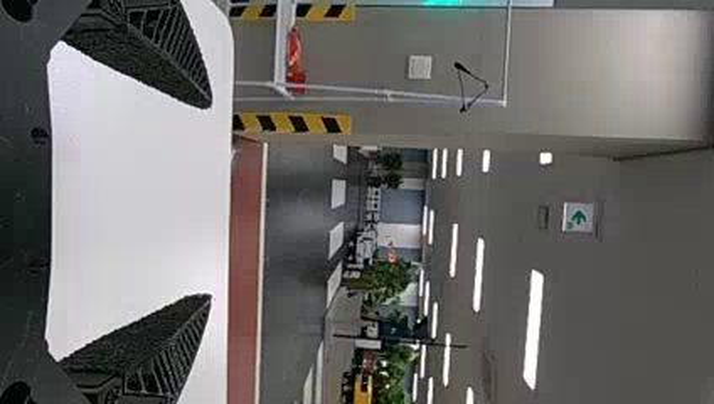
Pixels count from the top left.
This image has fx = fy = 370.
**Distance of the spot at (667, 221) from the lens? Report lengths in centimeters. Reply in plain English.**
The depth of the spot at (667, 221) is 213.1 cm.

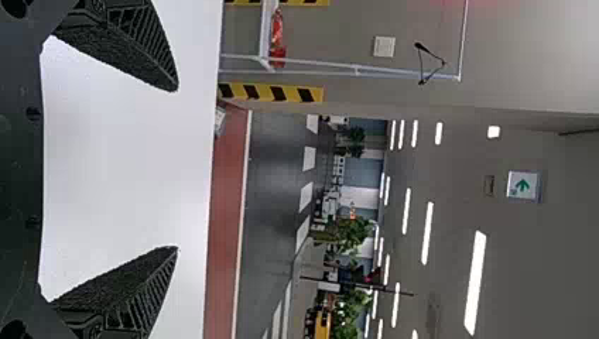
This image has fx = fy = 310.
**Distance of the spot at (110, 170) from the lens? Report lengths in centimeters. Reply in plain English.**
The depth of the spot at (110, 170) is 29.0 cm.

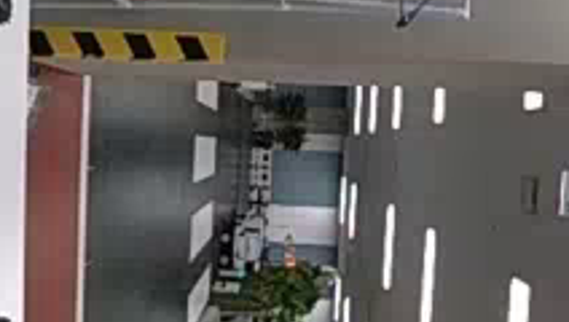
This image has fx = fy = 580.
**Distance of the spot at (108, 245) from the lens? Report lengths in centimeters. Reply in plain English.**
The depth of the spot at (108, 245) is 345.4 cm.

